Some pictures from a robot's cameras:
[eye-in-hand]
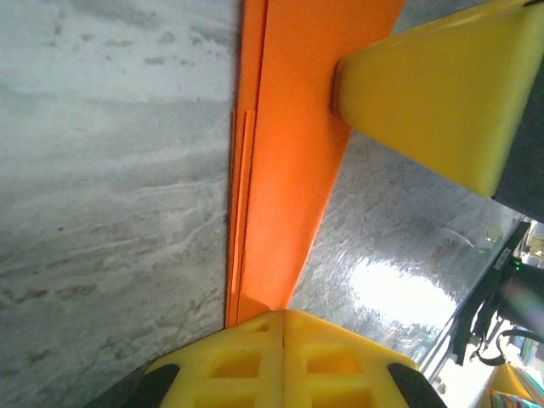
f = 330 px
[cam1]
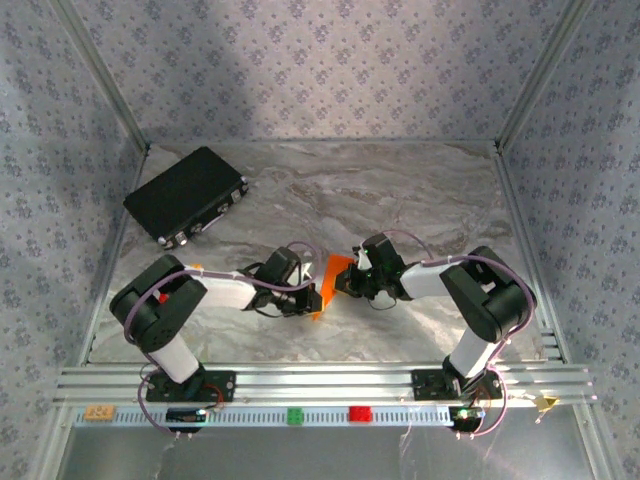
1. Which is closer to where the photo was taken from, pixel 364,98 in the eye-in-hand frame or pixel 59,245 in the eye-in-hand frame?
pixel 59,245 in the eye-in-hand frame
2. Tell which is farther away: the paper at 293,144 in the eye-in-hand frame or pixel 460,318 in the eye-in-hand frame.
pixel 460,318 in the eye-in-hand frame
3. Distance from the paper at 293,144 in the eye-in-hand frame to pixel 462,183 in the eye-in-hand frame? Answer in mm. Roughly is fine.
approximately 37 mm
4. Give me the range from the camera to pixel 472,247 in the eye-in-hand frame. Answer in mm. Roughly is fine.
approximately 246 mm
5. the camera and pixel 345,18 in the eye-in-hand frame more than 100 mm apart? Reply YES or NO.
NO
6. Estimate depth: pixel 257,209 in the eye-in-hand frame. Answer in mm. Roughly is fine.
approximately 76 mm
